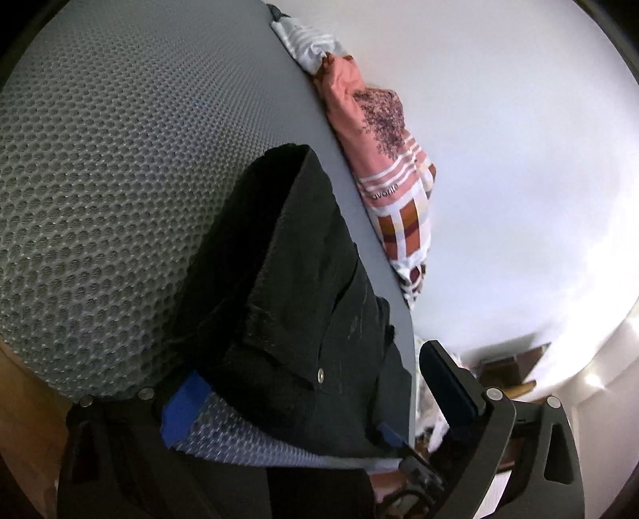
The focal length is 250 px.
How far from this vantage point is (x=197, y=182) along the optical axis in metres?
0.126

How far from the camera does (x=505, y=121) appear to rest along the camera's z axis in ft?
1.484

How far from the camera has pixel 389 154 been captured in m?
0.467

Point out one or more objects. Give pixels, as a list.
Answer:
- white wall (519, 160)

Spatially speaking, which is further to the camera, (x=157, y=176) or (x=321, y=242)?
(x=321, y=242)

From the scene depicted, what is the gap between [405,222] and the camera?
21.72 inches

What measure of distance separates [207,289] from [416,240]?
601 mm

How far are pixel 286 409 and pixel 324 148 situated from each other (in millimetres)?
379

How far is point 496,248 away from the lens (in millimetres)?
780

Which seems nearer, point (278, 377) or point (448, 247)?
point (278, 377)

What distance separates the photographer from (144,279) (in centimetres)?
8.9

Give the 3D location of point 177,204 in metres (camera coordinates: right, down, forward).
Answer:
(-0.077, -0.035, 0.113)

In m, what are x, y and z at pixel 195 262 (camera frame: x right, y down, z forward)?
(-0.064, -0.004, 0.115)

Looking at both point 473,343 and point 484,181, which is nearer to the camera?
point 484,181

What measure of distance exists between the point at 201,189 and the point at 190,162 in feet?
0.064

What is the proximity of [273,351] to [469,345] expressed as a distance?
161.6cm

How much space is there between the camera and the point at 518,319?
3.523ft

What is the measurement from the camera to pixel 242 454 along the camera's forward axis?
106 mm
